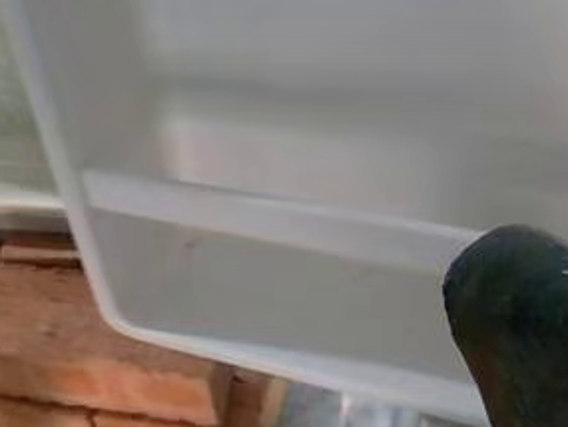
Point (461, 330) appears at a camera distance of 104 millimeters.
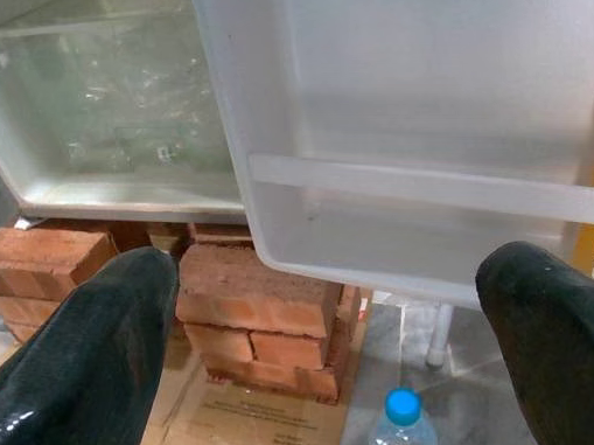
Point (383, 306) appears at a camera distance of 817 millimeters.
